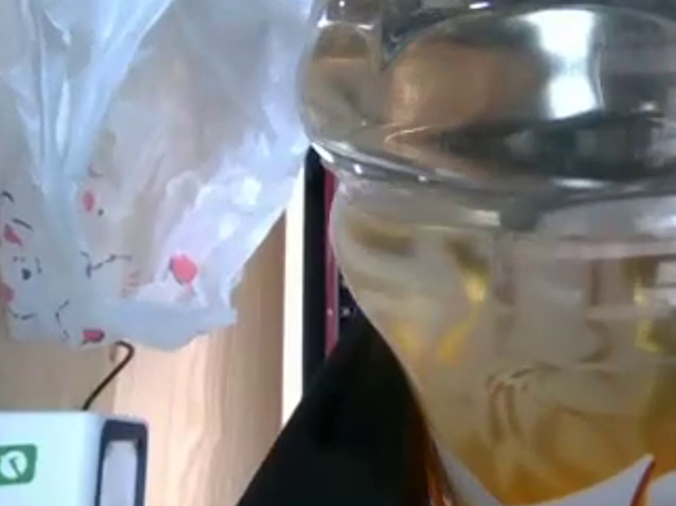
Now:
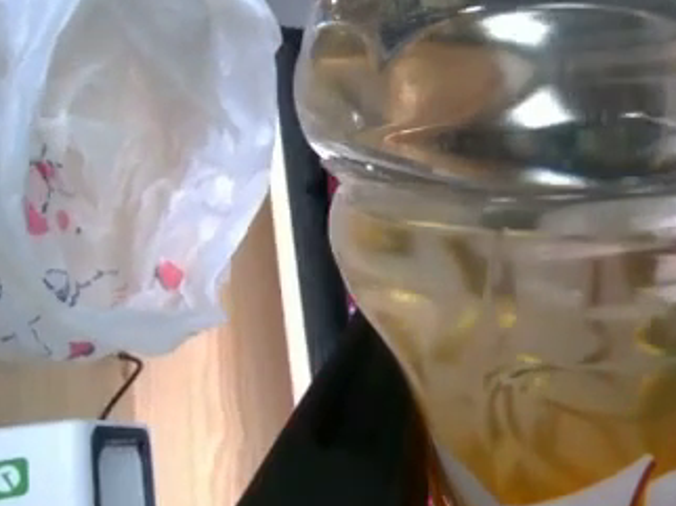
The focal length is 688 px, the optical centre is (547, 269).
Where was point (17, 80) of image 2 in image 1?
[98, 71]
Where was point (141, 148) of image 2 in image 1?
[173, 138]
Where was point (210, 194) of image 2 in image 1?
[237, 193]
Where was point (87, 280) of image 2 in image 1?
[99, 262]
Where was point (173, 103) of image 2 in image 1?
[212, 100]
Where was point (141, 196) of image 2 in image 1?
[166, 185]
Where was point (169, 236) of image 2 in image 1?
[189, 229]
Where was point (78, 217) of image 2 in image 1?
[101, 198]
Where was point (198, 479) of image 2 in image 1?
[171, 478]
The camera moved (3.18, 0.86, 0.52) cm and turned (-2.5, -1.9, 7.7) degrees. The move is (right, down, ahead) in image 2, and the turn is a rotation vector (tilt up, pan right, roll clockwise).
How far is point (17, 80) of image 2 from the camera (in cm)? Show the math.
Same point in image 1: (98, 71)
Lens distortion: small
Without the rotation = (98, 71) rotated by (2.5, 1.9, -7.7) degrees = (101, 103)
Shift in x = 101 − 17 = 84 px
Pixels from centre = 101 − 547 = -446 px
Depth = (focal length × move right − pixels from centre × move ahead) / shift = (688 × 3.18 − (-446) × 0.52) / 84 = (2187.84 − (-231.92)) / 84 = 2419.76 / 84 = 28.8 cm
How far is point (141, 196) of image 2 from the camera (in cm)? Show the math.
Same point in image 1: (166, 185)
Lens distortion: small
Without the rotation = (166, 185) rotated by (2.5, 1.9, -7.7) degrees = (184, 206)
Shift in x = 184 − 141 = 43 px
Pixels from centre = 184 − 547 = -363 px
Depth = (focal length × move right − pixels from centre × move ahead) / shift = (688 × 3.18 − (-363) × 0.52) / 43 = (2187.84 − (-188.76)) / 43 = 2376.6 / 43 = 55.3 cm
